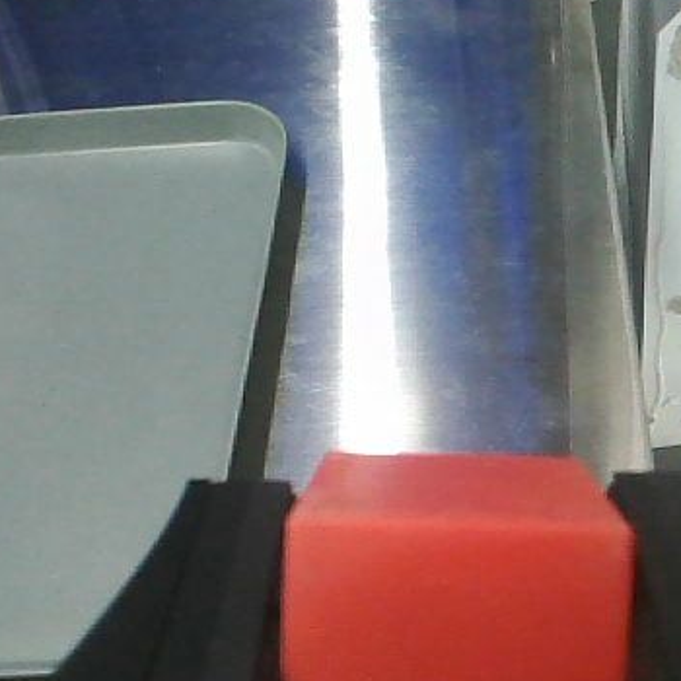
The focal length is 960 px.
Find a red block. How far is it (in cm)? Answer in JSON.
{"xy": [456, 613], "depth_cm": 9.1}
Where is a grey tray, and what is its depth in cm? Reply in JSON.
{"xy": [45, 279], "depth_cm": 38.3}
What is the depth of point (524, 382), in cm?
33.3
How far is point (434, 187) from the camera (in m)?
0.401
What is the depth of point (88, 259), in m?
0.387
